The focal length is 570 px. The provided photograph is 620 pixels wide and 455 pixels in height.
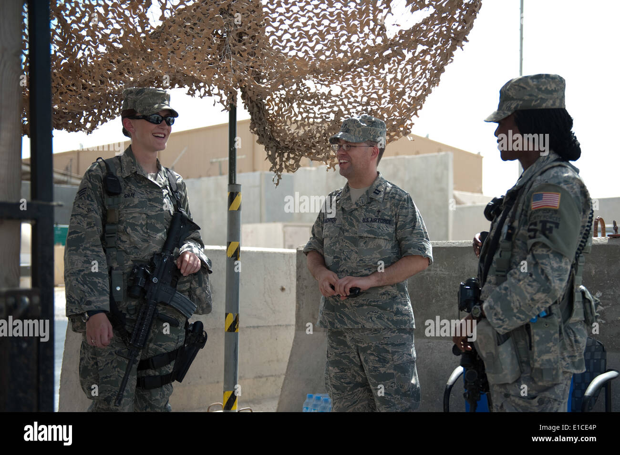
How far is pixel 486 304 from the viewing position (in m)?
2.22

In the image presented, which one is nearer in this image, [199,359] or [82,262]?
[82,262]

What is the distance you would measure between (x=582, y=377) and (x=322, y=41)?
253 centimetres

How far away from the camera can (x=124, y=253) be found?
3035 millimetres

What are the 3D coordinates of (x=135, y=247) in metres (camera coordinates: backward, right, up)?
(-3.05, -0.93, -0.11)

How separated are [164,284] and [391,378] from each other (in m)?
1.30

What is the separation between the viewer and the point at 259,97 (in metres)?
3.91

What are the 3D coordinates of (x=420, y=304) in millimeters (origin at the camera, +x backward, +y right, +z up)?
(-4551, 877, -610)

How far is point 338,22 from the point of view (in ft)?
11.6

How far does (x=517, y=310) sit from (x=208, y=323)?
3.63 m

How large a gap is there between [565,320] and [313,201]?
2.03 m

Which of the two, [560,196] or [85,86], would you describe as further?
[85,86]

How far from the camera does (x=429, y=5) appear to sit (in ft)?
11.6

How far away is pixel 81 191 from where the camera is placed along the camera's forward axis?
2996 mm

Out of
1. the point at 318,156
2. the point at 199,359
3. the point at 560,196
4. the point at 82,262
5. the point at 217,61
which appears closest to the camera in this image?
the point at 560,196

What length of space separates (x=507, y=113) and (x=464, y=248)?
6.93ft

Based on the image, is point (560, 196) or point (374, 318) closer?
point (560, 196)

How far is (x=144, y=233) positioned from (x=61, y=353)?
6509 millimetres

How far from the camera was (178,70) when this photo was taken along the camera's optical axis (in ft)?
11.7

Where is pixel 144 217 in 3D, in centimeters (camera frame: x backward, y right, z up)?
(-307, -89, 5)

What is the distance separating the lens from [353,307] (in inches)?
124

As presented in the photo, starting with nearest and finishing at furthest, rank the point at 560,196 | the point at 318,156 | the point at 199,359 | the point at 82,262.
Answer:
1. the point at 560,196
2. the point at 82,262
3. the point at 318,156
4. the point at 199,359

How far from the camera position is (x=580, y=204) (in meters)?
2.18
